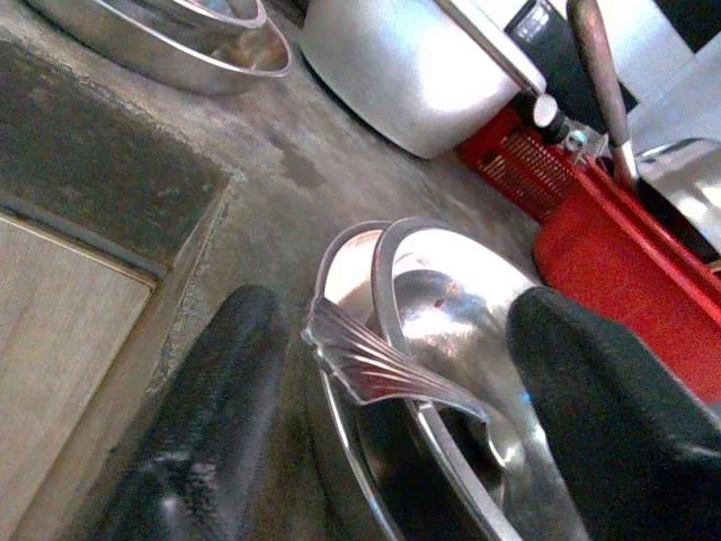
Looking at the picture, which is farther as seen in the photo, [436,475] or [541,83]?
[541,83]

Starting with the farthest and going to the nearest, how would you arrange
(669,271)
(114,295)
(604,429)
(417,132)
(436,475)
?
(417,132) > (669,271) > (114,295) > (436,475) > (604,429)

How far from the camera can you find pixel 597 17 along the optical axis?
0.792 feet

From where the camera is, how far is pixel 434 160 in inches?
17.90

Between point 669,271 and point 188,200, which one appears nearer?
point 188,200

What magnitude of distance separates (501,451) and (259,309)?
0.119 meters

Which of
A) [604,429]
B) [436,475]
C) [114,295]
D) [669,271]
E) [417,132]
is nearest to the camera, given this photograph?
[604,429]

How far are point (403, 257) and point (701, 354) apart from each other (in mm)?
272

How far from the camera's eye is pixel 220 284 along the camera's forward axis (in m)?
0.152

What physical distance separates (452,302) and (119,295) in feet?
0.621

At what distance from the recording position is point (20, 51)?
0.572 feet

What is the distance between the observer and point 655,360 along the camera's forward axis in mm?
68

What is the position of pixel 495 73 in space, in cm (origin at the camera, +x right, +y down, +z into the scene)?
(9.8, -14.1, 33.2)

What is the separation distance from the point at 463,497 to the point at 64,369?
308 mm

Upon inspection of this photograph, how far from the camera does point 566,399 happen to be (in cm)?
7.9

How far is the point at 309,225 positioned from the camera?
0.708 feet

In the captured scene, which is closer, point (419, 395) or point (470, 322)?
point (419, 395)

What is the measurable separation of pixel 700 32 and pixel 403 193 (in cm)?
59.1

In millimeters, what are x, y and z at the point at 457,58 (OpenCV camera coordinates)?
(69, -148, 323)

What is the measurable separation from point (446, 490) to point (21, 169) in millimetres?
226

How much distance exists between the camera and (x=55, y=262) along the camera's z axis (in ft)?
0.802

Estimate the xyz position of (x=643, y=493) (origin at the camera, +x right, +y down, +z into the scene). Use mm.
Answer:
(38, 30, 61)

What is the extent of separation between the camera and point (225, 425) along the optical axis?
6.0 centimetres
